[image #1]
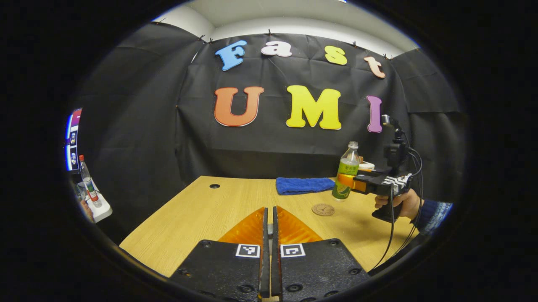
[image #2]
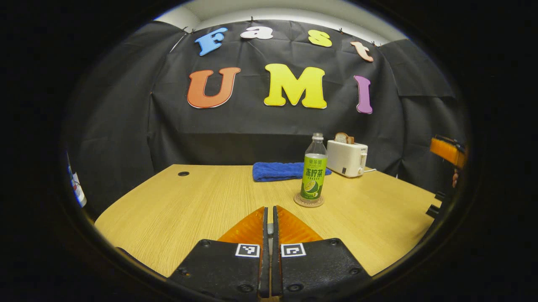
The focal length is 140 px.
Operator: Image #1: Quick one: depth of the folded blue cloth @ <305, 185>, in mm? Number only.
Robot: 588
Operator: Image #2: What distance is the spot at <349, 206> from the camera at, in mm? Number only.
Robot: 293
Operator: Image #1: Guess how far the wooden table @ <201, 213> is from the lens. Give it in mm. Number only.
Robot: 367
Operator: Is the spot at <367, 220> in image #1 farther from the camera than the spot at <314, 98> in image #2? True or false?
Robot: False
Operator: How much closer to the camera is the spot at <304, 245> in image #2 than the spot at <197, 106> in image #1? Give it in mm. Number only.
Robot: 639
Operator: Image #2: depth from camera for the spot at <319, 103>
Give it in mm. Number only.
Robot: 619
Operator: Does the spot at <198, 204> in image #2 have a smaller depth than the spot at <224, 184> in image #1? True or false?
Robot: True
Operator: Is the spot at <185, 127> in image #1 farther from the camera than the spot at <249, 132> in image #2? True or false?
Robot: True
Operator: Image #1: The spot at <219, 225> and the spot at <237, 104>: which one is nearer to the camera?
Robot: spot at <219, 225>
